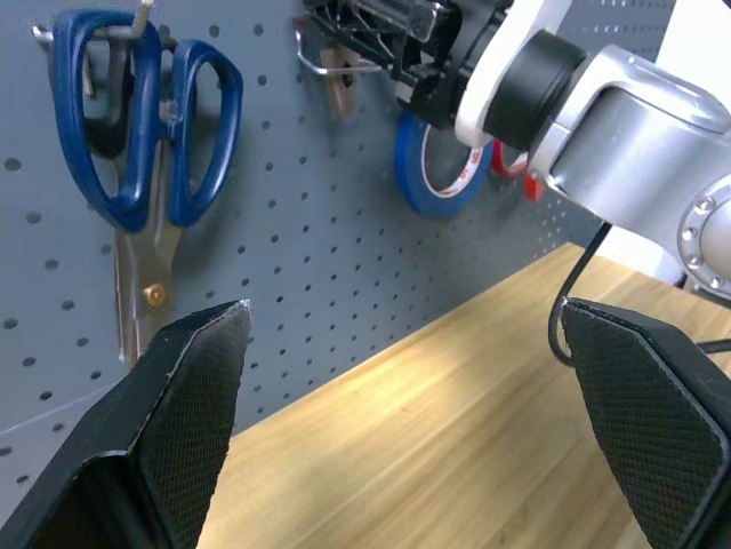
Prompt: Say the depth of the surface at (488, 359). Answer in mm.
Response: 435 millimetres

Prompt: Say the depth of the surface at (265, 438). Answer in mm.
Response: 350 millimetres

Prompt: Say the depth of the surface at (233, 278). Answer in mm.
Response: 288 millimetres

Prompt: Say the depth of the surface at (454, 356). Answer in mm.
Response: 437 millimetres

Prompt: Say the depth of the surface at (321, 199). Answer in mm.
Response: 307 millimetres

